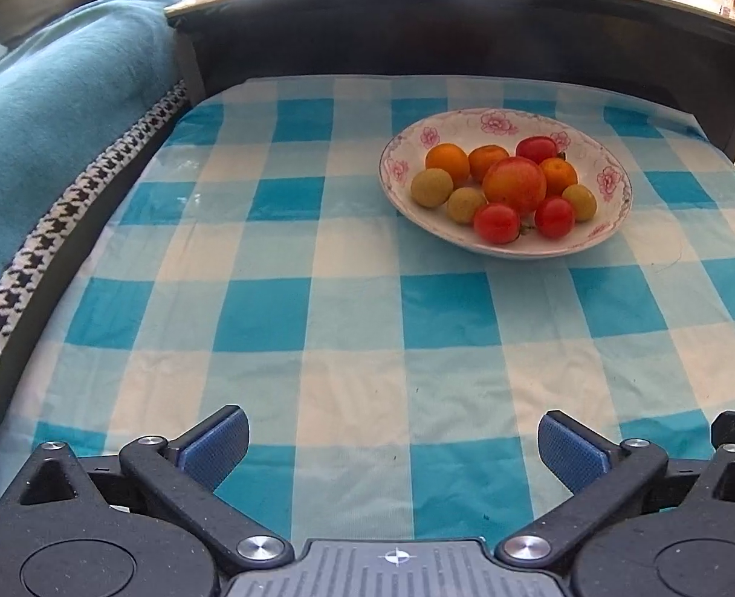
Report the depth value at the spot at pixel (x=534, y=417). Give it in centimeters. 22
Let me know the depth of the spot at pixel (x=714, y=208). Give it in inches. 12
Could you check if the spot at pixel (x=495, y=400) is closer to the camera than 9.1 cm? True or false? False
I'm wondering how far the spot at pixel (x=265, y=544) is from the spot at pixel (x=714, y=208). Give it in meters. 0.41
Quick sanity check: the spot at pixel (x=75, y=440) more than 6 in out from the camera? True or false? True
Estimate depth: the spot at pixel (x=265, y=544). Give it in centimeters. 6
